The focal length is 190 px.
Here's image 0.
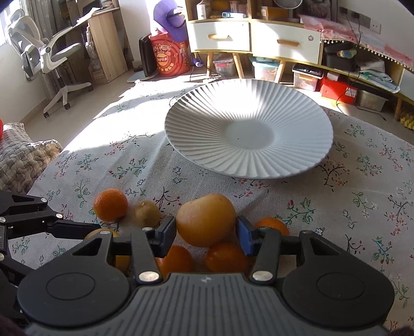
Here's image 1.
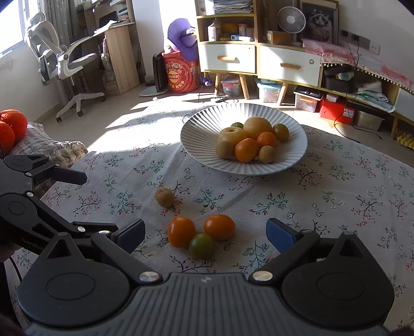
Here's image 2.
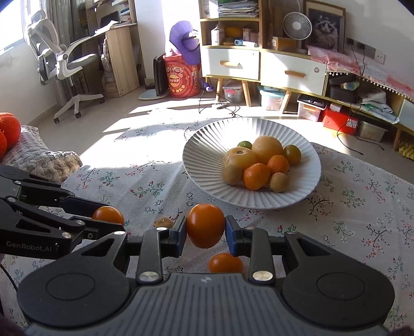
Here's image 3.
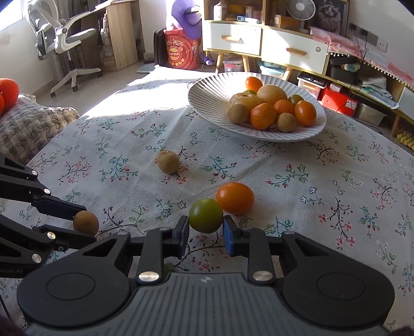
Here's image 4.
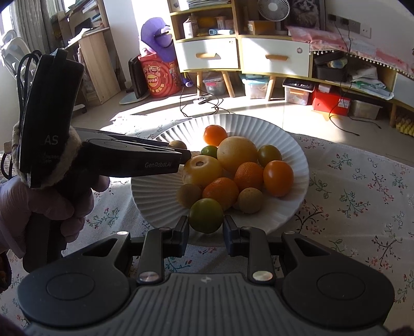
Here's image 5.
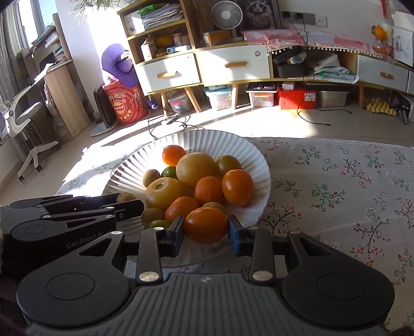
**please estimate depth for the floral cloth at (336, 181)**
212 mm

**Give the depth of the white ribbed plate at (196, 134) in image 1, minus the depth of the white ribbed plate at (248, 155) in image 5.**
90 mm

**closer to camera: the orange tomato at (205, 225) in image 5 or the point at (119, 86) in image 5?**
The orange tomato at (205, 225) in image 5

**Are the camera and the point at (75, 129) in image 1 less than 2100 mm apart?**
Yes

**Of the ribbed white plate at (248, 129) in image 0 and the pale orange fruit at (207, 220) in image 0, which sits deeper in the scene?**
The ribbed white plate

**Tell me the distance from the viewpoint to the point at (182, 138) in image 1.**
298 mm

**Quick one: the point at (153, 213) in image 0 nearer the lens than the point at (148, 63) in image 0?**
Yes

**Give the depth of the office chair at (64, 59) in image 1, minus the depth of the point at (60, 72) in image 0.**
-240 mm

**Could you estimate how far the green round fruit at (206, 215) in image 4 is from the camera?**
141 mm

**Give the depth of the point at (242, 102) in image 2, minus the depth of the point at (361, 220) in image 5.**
1059 mm

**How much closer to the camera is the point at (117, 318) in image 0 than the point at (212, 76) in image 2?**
1085 mm

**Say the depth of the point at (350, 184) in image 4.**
208 mm

